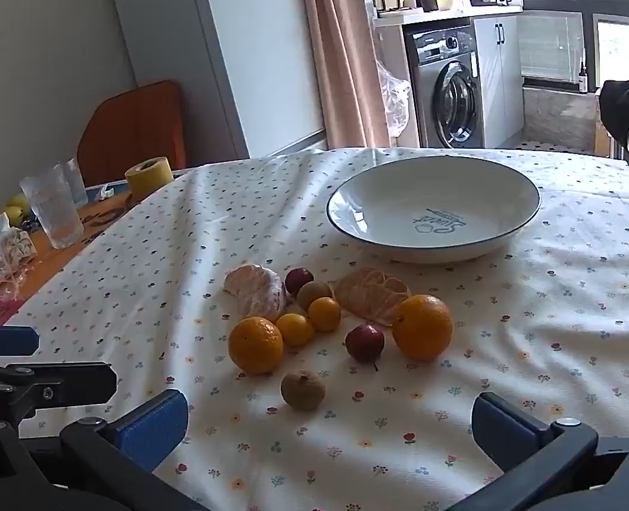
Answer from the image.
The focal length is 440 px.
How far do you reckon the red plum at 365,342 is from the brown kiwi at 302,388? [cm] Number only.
5.5
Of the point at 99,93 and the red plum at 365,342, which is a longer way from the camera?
point at 99,93
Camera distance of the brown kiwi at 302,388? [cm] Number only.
26.6
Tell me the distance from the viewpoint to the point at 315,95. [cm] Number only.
137.8
